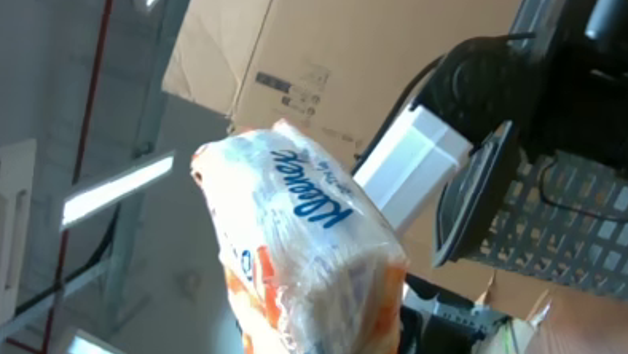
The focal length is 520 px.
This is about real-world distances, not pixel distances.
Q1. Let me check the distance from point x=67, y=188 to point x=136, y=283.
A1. Approximately 1.12 m

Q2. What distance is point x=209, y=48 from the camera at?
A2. Approximately 1.07 m

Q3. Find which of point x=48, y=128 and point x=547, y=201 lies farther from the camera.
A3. Point x=48, y=128

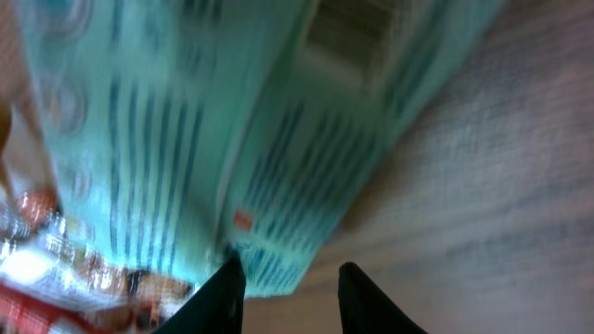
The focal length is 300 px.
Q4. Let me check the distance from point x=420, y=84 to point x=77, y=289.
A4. Approximately 0.13 m

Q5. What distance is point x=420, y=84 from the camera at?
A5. Approximately 0.07 m

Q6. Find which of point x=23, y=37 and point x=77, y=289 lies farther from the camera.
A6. Point x=77, y=289

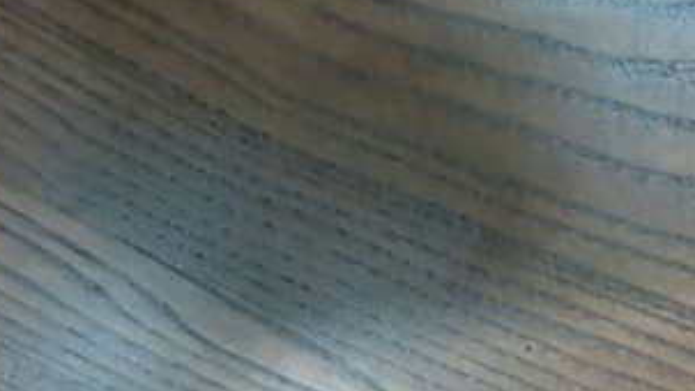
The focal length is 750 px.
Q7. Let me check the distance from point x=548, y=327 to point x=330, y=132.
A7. Approximately 0.07 m

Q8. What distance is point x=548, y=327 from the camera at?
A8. Approximately 0.18 m

